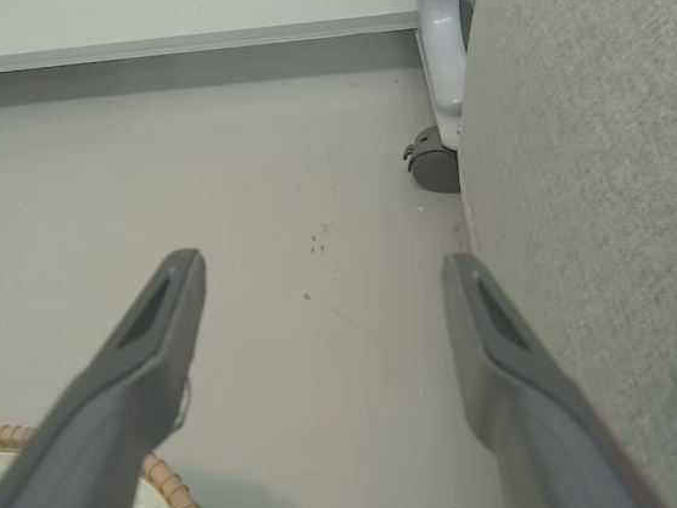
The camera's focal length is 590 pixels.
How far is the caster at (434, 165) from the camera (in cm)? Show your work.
Real size ≈ 6.4 cm
Opposite edges: (415, 140), (455, 193)
Apparent size = √((455 − 415)² + (193 − 140)²) = 66 px
Depth = focal length × real size ÷ apparent size = 590 × 6.4 ÷ 66 = 57.2 cm
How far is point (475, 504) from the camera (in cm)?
40.9
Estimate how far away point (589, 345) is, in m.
0.175
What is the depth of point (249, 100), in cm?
72.6
